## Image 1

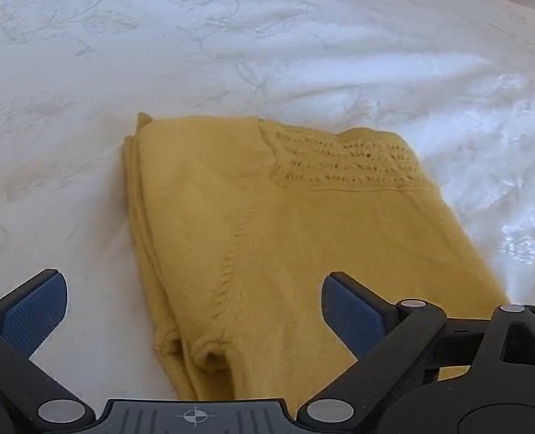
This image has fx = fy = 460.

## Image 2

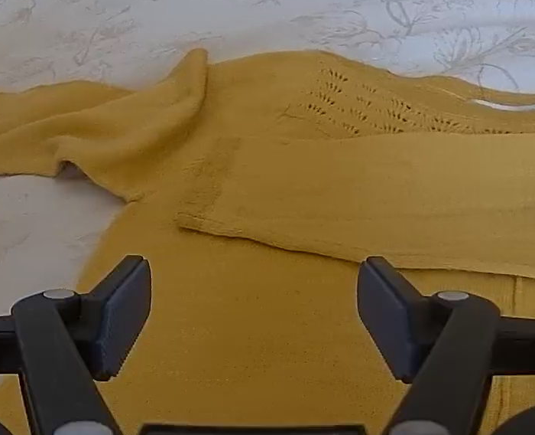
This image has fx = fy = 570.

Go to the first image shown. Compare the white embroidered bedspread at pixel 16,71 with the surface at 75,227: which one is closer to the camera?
The surface at 75,227
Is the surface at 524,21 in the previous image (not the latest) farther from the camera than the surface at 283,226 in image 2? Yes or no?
Yes
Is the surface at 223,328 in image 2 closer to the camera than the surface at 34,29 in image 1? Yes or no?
Yes
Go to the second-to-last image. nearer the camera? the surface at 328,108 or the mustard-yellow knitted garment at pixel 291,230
The mustard-yellow knitted garment at pixel 291,230
